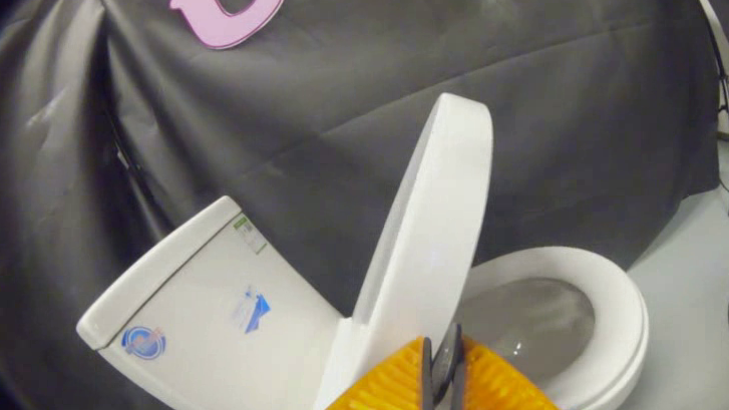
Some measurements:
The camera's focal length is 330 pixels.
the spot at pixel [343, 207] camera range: 75.1 cm
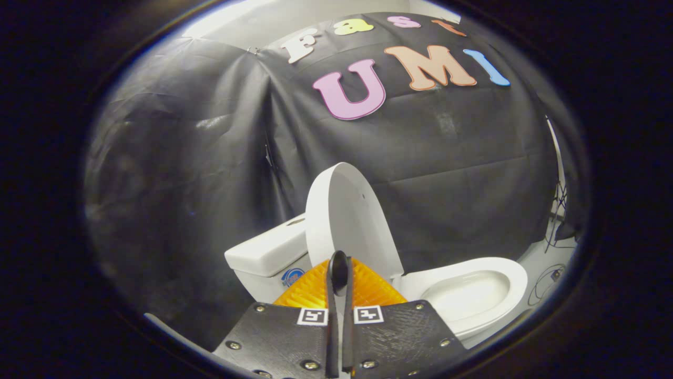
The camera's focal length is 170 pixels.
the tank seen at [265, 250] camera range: 17.9 cm
